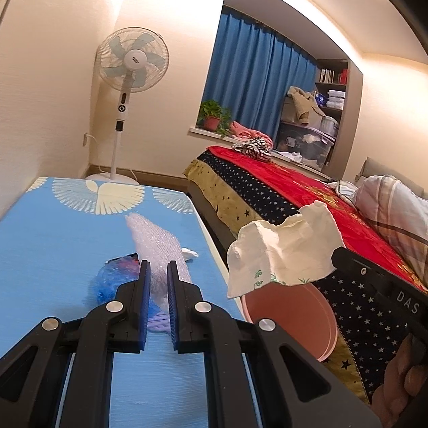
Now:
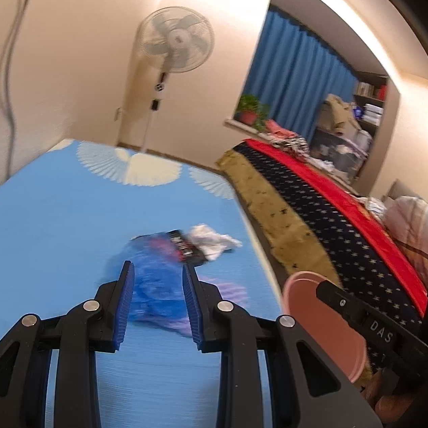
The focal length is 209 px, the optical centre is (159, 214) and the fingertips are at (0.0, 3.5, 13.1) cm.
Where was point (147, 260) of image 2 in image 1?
[117, 279]
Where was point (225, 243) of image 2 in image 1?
[185, 255]
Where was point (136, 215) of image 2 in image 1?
[108, 241]
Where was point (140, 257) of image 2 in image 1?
[111, 278]
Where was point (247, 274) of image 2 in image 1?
[207, 279]
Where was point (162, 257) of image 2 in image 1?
[129, 275]
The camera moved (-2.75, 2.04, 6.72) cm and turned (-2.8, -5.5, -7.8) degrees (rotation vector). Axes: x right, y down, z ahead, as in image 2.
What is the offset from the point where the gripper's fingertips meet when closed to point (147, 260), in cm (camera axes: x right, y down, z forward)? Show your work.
Match in image 1: (117, 279)
Lens distortion: too large to triangulate
Depth ≈ 20.9 cm
Right of the camera = (x - centre x) × depth / focal length = (147 - 159) × 20.9 / 209 = -1.2 cm
Down from the camera = (y - centre y) × depth / focal length = (260 - 214) × 20.9 / 209 = 4.6 cm
Offset = (right, down, depth) - fingertips = (-1.2, 4.6, 20.9) - (0.0, 3.5, 13.1) = (-1.2, 1.1, 7.8) cm
Between the fingers? no
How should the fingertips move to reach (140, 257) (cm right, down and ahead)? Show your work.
Match in image 1: (111, 278)
Lens distortion: too large to triangulate
Depth ≈ 21.1 cm
Right of the camera = (x - centre x) × depth / focal length = (140 - 159) × 21.1 / 209 = -1.9 cm
Down from the camera = (y - centre y) × depth / focal length = (257 - 214) × 21.1 / 209 = 4.3 cm
Offset = (right, down, depth) - fingertips = (-1.9, 4.3, 21.1) - (0.0, 3.5, 13.1) = (-1.9, 0.8, 8.0) cm
Between the fingers? no
